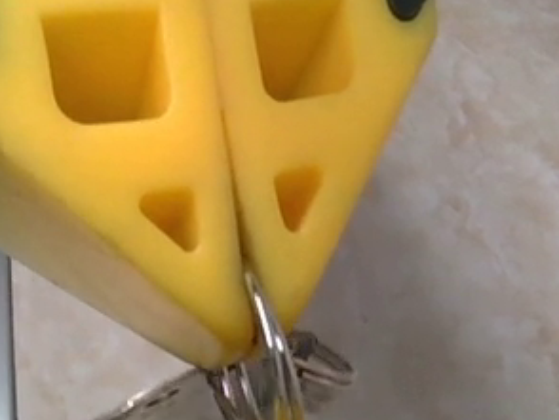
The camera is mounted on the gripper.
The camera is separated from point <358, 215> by 440 mm.
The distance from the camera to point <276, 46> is 78 mm.
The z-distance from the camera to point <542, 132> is 521 mm.
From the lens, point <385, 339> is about 390 mm away.
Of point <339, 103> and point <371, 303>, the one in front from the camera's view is point <339, 103>.
